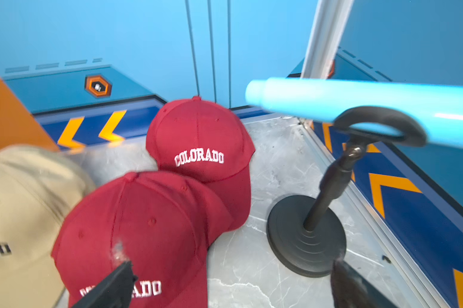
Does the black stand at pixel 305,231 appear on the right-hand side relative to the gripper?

yep

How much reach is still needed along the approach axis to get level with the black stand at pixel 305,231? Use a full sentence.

The axial distance from the jaws to the black stand at pixel 305,231 is 15.5cm.

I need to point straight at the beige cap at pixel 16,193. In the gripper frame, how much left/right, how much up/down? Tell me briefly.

Shift 27.7cm to the left and 6.3cm down.

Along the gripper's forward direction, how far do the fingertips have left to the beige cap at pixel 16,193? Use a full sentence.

The approach depth from the fingertips to the beige cap at pixel 16,193 is about 14.5cm.

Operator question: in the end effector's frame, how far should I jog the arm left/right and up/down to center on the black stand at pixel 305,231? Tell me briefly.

Shift 10.4cm to the right and 13.1cm down.

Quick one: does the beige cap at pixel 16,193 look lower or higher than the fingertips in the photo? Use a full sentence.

In the photo, the beige cap at pixel 16,193 appears higher than the fingertips.

